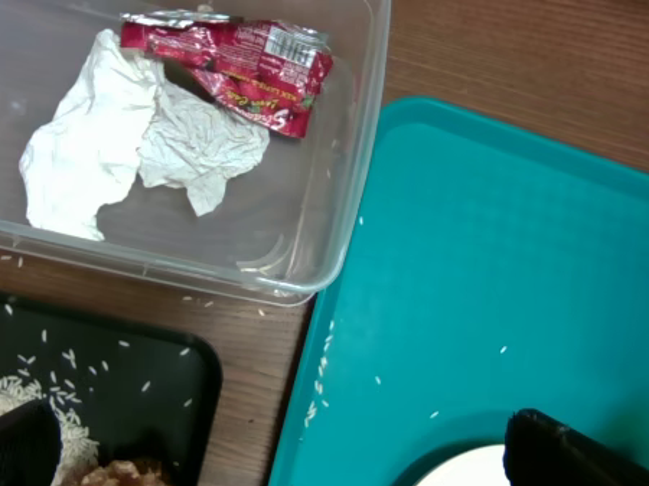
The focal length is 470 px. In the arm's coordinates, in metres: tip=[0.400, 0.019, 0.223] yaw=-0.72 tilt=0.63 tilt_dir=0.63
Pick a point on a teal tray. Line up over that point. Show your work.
Teal tray: at (521, 296)
Going straight down, the gripper lands at: (228, 361)
Gap right in the image ≈ 0.218 m
Gap up in the image ≈ 0.049 m
Image right, in the arm's axes = (cos(yaw), sin(yaw)) = (cos(-0.72), sin(-0.72)) = (0.752, -0.659)
Image up, in the arm's axes = (-sin(yaw), cos(yaw)) = (0.659, 0.752)
Move = gap right · image right + gap up · image up = 0.218 · (0.752, -0.659) + 0.049 · (0.659, 0.752) = (0.196, -0.107) m
Goal = tip + move = (0.400, 0.019) + (0.196, -0.107) = (0.596, -0.088) m
Distance to move = √(0.196² + (-0.107)²) = 0.223 m
Lined up before moving (within 0.02 m)? 0.223 ≥ 0.02, so no
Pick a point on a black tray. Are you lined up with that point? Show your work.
Black tray: at (143, 423)
Going straight down, the gripper lands at: (228, 361)
Gap right in the image ≈ -0.054 m
Gap up in the image ≈ -0.039 m
Image right, in the arm's axes = (cos(yaw), sin(yaw)) = (cos(-0.72), sin(-0.72)) = (0.752, -0.659)
Image up, in the arm's axes = (-sin(yaw), cos(yaw)) = (0.659, 0.752)
Move = gap right · image right + gap up · image up = -0.054 · (0.752, -0.659) + (-0.039) · (0.659, 0.752) = (-0.066, 0.006) m
Goal = tip + move = (0.400, 0.019) + (-0.066, 0.006) = (0.334, 0.025) m
Distance to move = √((-0.066)² + 0.006²) = 0.066 m
Lined up (within 0.02 m)? 0.066 ≥ 0.02, so no
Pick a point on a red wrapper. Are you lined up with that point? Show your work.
Red wrapper: at (258, 62)
Going straight down, the gripper lands at: (228, 361)
Gap right in the image ≈ 0.012 m
Gap up in the image ≈ 0.200 m
Image right, in the arm's axes = (cos(yaw), sin(yaw)) = (cos(-0.72), sin(-0.72)) = (0.752, -0.659)
Image up, in the arm's axes = (-sin(yaw), cos(yaw)) = (0.659, 0.752)
Move = gap right · image right + gap up · image up = 0.012 · (0.752, -0.659) + 0.200 · (0.659, 0.752) = (0.141, 0.142) m
Goal = tip + move = (0.400, 0.019) + (0.141, 0.142) = (0.541, 0.161) m
Distance to move = √(0.141² + 0.142²) = 0.200 m
Lined up (within 0.02 m)? 0.200 ≥ 0.02, so no
